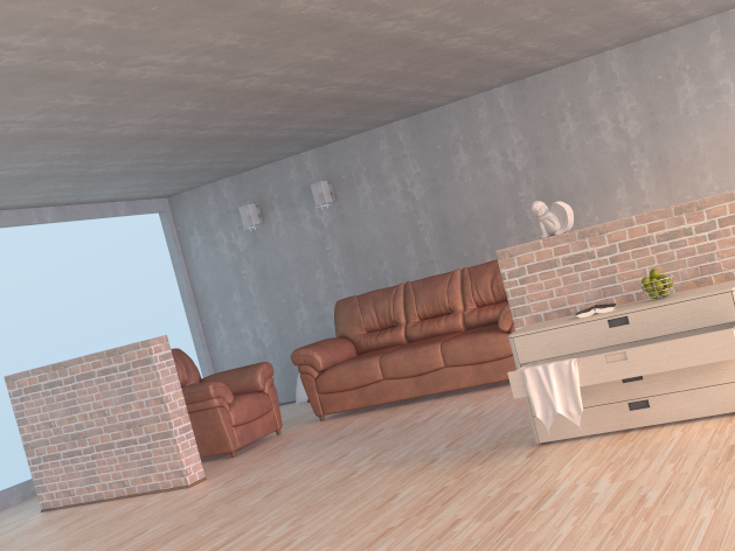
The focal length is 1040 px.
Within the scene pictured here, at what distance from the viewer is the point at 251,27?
534 cm

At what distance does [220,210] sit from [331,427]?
3.62 metres

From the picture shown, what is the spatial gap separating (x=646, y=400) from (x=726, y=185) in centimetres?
419

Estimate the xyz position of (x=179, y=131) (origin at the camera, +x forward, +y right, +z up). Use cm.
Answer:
(764, -137, 105)

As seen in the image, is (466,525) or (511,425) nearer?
(466,525)

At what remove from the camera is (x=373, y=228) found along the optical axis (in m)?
10.3

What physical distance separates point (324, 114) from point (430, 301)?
183cm

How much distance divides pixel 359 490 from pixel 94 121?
2912mm

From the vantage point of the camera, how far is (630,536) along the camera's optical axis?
3543mm

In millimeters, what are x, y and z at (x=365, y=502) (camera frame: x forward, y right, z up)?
(5164, -12, -1144)

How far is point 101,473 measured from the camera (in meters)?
7.39

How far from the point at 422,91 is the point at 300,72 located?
85.6 inches

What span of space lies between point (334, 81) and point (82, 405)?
2.92 meters

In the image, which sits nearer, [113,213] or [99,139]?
[99,139]

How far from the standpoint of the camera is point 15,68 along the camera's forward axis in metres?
4.97

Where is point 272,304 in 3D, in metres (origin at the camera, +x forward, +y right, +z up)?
(10.89, -0.99, -0.30)

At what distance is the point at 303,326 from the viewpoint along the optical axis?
10.8 metres

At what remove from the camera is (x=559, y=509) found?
4117 millimetres

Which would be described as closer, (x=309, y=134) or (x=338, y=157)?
(x=309, y=134)

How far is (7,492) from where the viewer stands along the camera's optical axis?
27.8ft

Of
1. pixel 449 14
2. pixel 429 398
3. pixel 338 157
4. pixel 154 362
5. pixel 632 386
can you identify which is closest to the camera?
pixel 632 386

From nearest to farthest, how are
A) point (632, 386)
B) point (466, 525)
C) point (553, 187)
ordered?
point (466, 525) → point (632, 386) → point (553, 187)

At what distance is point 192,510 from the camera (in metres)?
6.17
